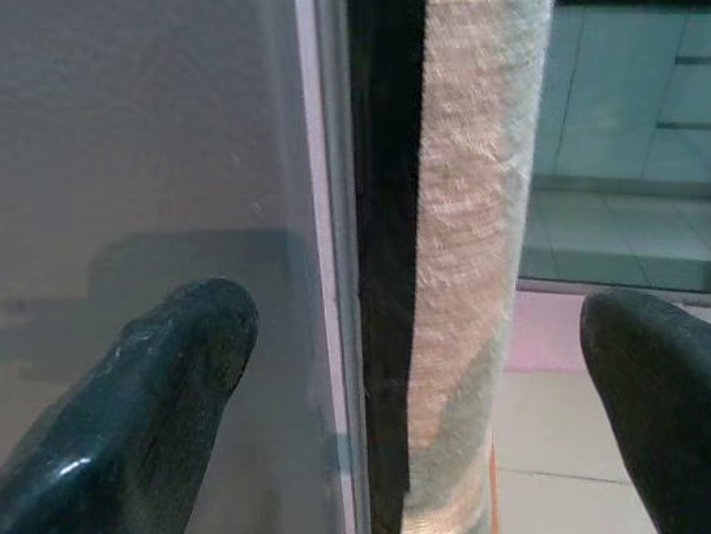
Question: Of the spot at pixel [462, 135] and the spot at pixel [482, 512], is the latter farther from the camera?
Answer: yes

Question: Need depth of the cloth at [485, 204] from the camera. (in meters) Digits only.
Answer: 0.111

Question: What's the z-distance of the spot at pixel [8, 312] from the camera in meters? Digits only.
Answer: 0.142

